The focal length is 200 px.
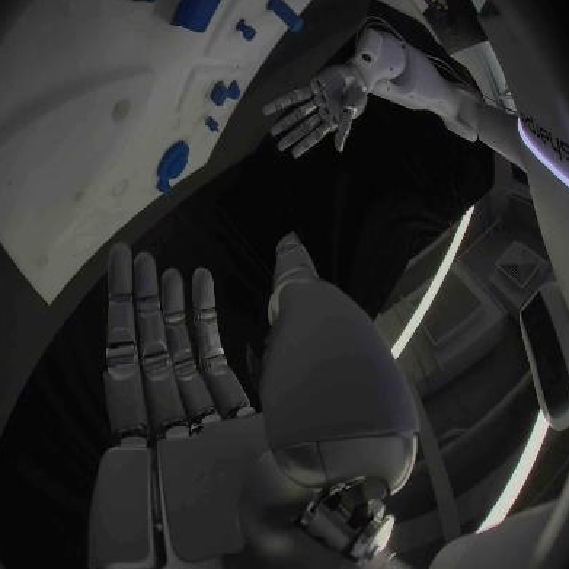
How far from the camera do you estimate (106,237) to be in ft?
0.63

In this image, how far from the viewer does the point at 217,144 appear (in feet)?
1.15

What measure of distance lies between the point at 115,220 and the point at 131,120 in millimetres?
138

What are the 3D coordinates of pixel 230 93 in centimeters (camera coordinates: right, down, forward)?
(-6.1, -19.6, 20.1)

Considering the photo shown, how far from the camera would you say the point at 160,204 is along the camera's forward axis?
1.024 ft

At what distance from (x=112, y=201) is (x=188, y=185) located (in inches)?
9.84

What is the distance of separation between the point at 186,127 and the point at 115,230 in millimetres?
152

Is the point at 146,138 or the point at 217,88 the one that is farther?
the point at 217,88

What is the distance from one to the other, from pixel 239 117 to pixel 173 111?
0.21m

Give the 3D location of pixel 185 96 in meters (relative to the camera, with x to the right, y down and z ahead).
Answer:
(-0.098, -0.164, 0.156)

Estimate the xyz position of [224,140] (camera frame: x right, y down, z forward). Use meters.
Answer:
(-0.119, -0.248, 0.365)

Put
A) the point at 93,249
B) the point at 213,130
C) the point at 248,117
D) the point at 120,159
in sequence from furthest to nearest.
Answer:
the point at 248,117
the point at 213,130
the point at 93,249
the point at 120,159

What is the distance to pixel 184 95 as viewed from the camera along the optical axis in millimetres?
152

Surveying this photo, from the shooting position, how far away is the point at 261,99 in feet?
1.14

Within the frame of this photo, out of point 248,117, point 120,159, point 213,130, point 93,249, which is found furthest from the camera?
point 248,117

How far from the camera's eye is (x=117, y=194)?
15.8 cm

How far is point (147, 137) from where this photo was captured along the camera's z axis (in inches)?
5.63

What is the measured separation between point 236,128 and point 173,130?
0.22 meters

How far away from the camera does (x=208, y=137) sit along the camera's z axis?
0.29 meters

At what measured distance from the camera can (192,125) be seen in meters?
0.22
